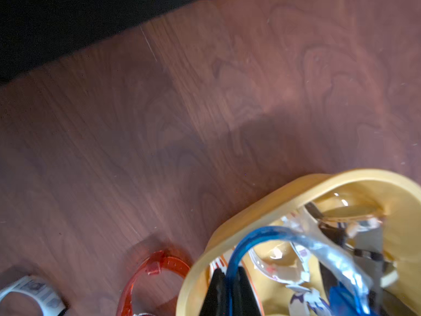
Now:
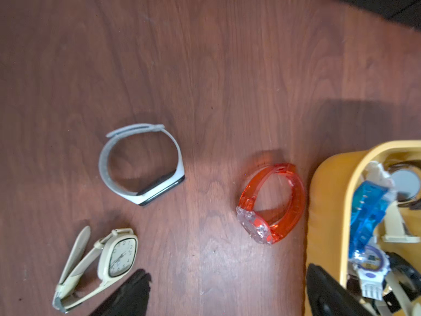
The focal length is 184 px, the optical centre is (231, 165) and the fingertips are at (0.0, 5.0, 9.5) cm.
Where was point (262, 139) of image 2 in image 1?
[126, 235]
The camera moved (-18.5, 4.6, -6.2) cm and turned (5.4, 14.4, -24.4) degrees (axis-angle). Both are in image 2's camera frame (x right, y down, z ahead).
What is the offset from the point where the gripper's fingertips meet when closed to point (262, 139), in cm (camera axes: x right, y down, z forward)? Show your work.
Match in image 1: (126, 235)
Lens distortion: small
With the camera's turn undone = (126, 235) rotated by (-5.4, -14.4, 24.4) degrees = (17, 199)
Parallax in x = 17 - 262 = -245 px
Pixels from centre = 17 - 231 = -214 px
Depth = (focal length · move right - pixels from centre · move ahead) / parallax = (184 · (-18.5) - (-214) · (-6.2)) / (-245) = (-3404 - 1326.8) / (-245) = -4730.8 / (-245) = 19.3 cm
Right of the camera = (x - centre x) · depth / focal length = (262 - 231) · 19.3 / 184 = 3.3 cm
Down from the camera = (y - centre y) · depth / focal length = (139 - 165) · 19.3 / 184 = -2.7 cm
Offset = (right, down, depth) - fingertips = (3.3, -2.7, 19.3) - (0.0, 5.0, 9.5) = (3.3, -7.7, 9.8) cm
If I closed now, would that point be between the fingertips? no
